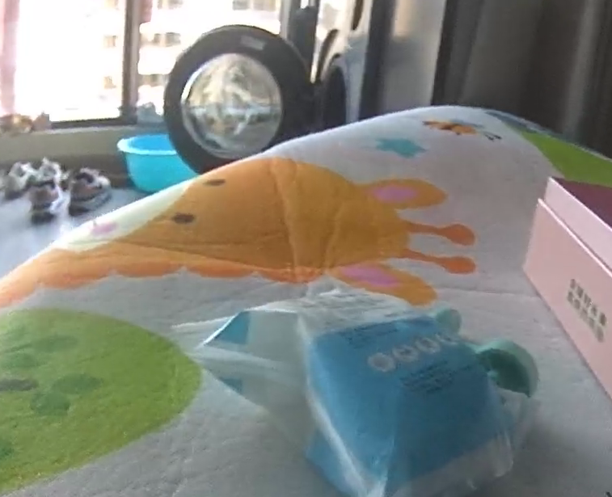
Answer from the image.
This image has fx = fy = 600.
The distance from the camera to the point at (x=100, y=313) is 292 mm.
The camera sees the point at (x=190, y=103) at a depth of 1792 mm.
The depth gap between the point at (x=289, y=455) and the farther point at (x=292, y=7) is 2091 mm.
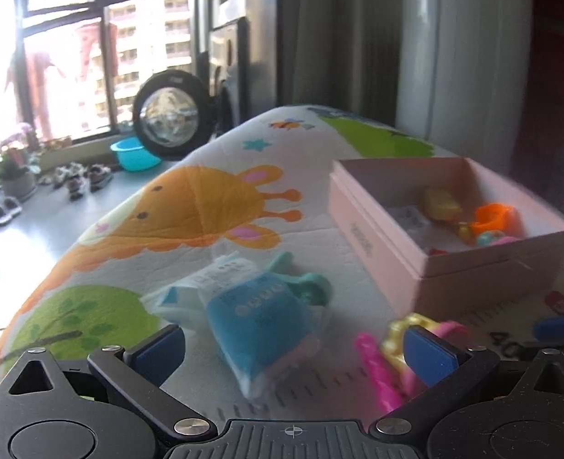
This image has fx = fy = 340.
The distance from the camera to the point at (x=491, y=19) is 516 mm.
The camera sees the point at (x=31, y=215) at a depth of 1600 mm.
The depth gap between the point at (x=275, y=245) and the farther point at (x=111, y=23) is 1519 mm.
